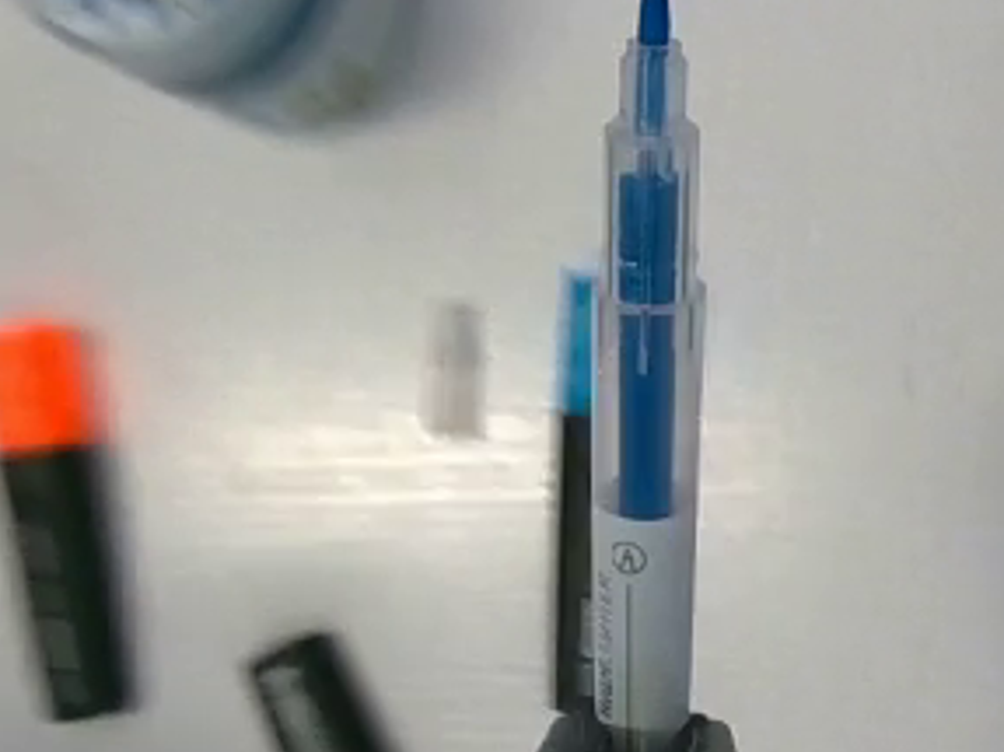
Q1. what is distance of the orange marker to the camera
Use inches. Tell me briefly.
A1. Along the camera's viewing axis, the orange marker is 13.9 in out.

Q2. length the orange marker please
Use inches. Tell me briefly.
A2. In the real world, the longest dimension of the orange marker is about 4.1 in.

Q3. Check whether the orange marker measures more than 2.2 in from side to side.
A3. No

